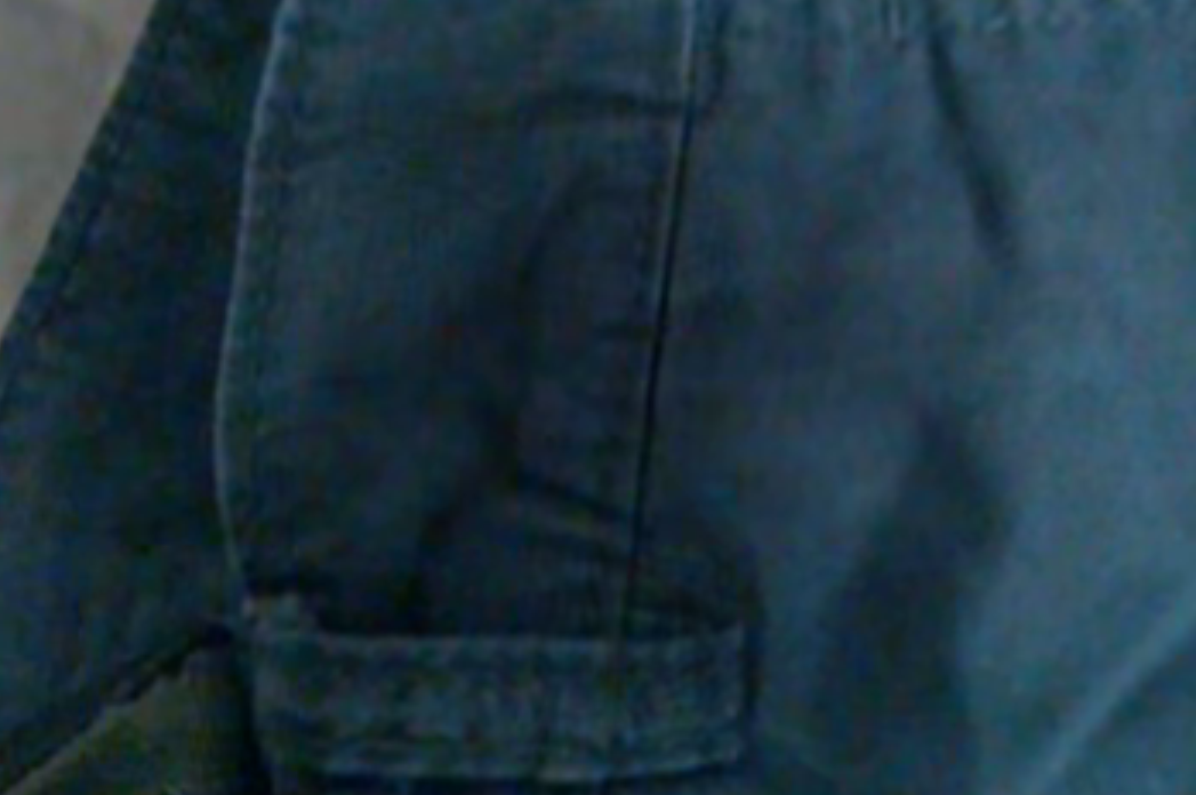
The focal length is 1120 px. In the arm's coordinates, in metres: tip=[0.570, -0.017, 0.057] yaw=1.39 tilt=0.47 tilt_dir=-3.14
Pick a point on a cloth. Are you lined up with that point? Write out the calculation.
Cloth: pixel (954, 183)
Going straight down, the gripper lands at: (763, 570)
Offset right in the picture ~ 0.022 m
Offset up in the picture ~ 0.047 m
Picture right, in the arm's axes = (cos(yaw), sin(yaw)) = (cos(1.39), sin(1.39)) = (0.180, 0.984)
Picture up, in the arm's axes = (-sin(yaw), cos(yaw)) = (-0.984, 0.180)
Move = offset right * picture right + offset up * picture up = 0.022 * (0.180, 0.984) + 0.047 * (-0.984, 0.180) = (-0.042, 0.030) m
Goal = tip + move = (0.570, -0.017) + (-0.042, 0.030) = (0.528, 0.013) m
Length of the move = sqrt((-0.042)**2 + 0.030**2) = 0.052 m
Lined up (within 0.02 m)? 0.052 >= 0.02, so no
